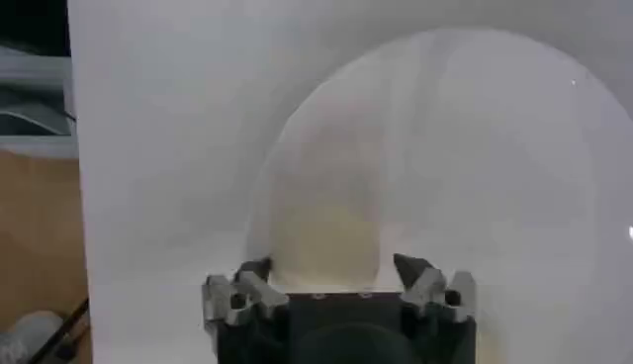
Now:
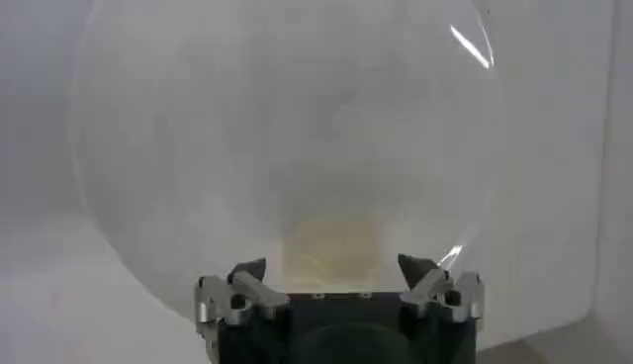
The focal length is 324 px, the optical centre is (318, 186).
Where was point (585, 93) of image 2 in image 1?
out of view
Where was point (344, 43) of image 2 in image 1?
[490, 162]
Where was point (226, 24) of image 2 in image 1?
[383, 145]
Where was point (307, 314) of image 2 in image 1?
on the gripper
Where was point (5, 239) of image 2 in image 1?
[177, 314]
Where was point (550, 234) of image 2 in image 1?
out of view
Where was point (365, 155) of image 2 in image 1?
[498, 269]
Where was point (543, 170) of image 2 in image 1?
out of view
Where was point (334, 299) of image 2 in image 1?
on the gripper
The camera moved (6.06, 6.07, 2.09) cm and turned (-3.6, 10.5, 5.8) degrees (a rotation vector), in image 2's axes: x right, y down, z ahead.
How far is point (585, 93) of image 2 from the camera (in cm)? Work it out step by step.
Same point in image 1: out of view, so can't triangulate
Depth: about 31.0 cm
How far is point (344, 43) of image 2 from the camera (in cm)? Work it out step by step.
Same point in image 1: (490, 162)
Lens distortion: small
With the camera's turn undone = (490, 162) rotated by (3.6, -10.5, -5.8) degrees = (417, 131)
Disparity in y = 131 - 43 = 88 px
Pixels from centre = 131 - 186 = -55 px
Depth = (focal length * move down - pixels from centre * move ahead) / disparity = (324 * 6.07 - (-55) * 2.09) / 88 = (1966.68 - (-114.95)) / 88 = 2081.63 / 88 = 23.7 cm
